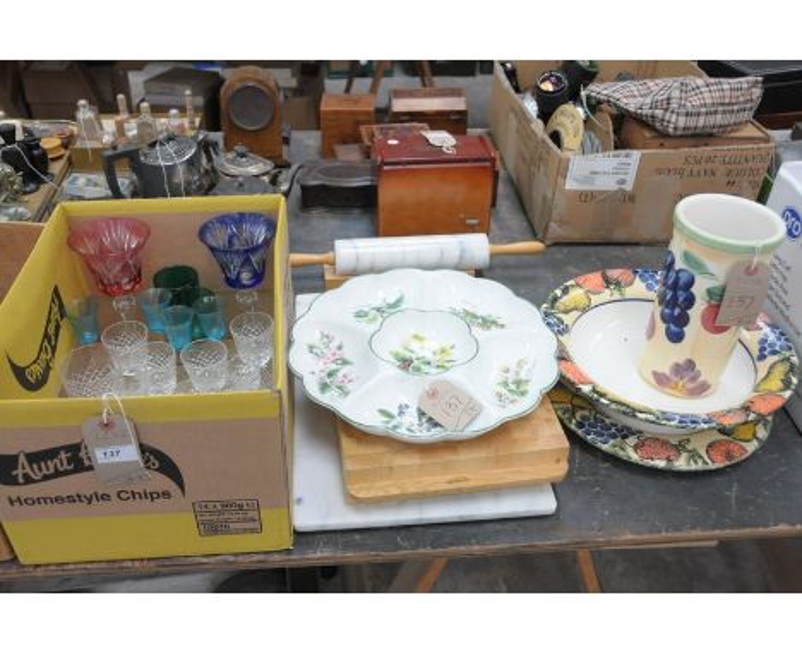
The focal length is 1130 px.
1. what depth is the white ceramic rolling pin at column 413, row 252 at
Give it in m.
1.86 m
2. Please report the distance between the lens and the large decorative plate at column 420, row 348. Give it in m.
1.67 m
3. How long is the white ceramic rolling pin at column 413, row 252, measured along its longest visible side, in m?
0.42 m
